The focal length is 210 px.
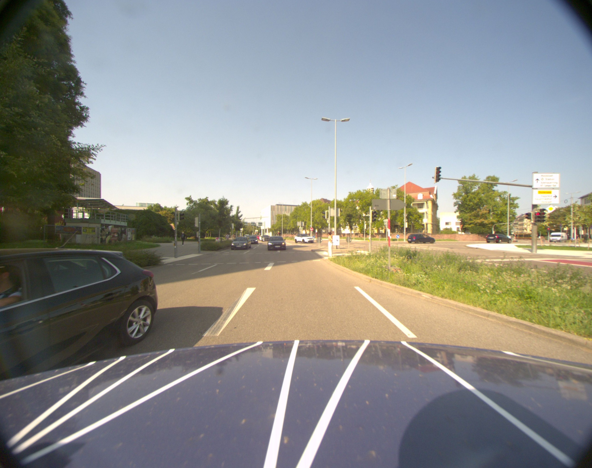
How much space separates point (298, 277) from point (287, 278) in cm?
41

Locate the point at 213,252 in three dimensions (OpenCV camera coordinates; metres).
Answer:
(-8.03, 1.57, 20.00)

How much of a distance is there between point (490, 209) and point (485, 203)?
2616mm

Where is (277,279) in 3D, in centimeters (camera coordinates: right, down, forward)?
(-74, 161, 782)

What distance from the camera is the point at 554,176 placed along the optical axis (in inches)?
616

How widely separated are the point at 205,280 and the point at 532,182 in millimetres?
23426

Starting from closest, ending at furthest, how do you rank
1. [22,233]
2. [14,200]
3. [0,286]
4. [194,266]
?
[0,286] → [14,200] → [194,266] → [22,233]

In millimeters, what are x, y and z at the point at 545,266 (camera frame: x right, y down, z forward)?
(11688, 1410, 9774)

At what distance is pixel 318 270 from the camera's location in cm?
949

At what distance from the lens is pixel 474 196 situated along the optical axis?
236 feet

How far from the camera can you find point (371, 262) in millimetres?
8686

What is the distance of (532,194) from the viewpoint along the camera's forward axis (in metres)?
15.7

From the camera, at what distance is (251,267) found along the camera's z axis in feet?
35.6

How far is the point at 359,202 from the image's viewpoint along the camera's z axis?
75284 mm

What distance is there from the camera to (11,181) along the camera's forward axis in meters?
5.27

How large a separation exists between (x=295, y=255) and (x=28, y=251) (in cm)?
1806

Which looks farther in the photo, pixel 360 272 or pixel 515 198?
pixel 515 198

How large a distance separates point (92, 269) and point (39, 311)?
0.74 meters

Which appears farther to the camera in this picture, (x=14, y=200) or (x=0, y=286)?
(x=14, y=200)

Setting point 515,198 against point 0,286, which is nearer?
point 0,286

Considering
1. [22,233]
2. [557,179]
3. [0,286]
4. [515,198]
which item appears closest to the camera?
[0,286]

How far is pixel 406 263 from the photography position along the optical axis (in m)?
8.71

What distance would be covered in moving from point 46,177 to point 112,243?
16864mm
